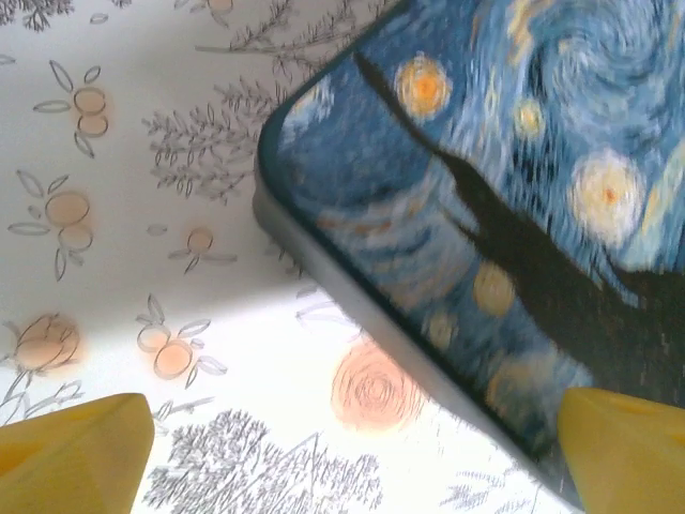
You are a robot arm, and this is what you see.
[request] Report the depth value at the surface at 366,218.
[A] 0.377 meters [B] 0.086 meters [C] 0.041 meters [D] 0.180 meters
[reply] B
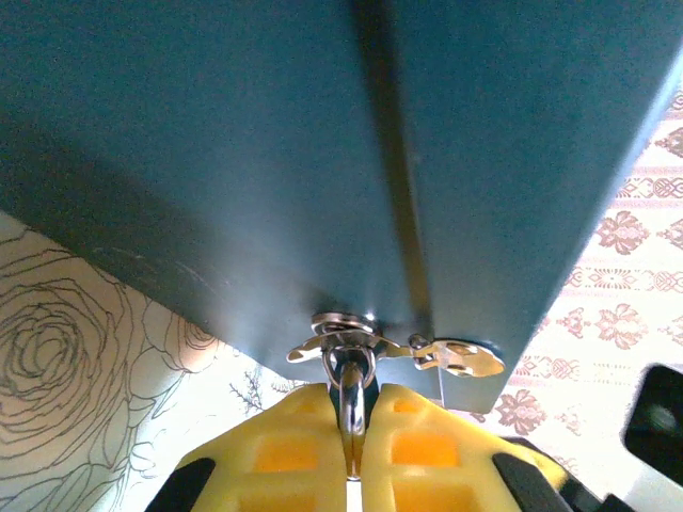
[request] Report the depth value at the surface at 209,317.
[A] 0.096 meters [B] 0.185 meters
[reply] A
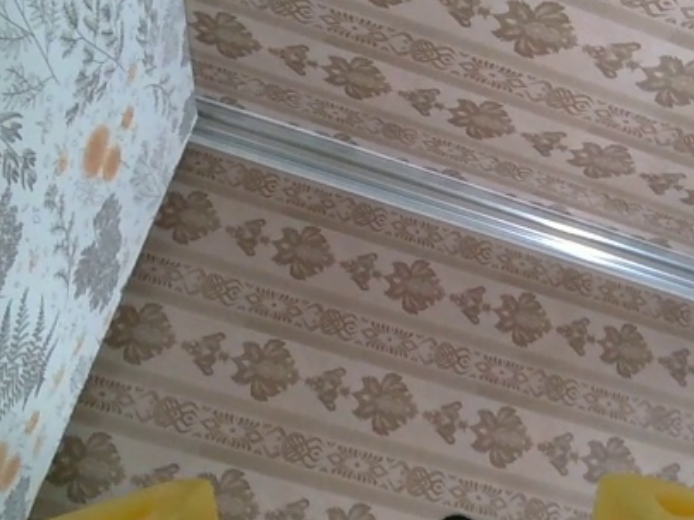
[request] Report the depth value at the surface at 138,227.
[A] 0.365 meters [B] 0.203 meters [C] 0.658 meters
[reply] C
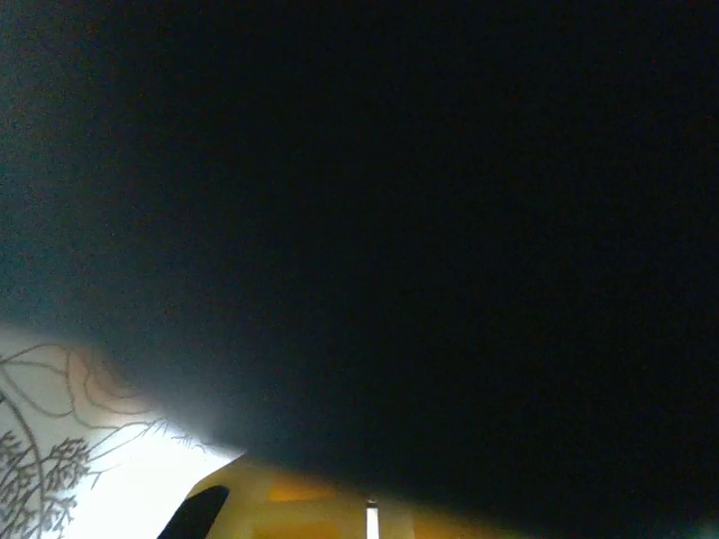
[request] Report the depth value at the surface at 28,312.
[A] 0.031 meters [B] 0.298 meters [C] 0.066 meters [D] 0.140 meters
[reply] C
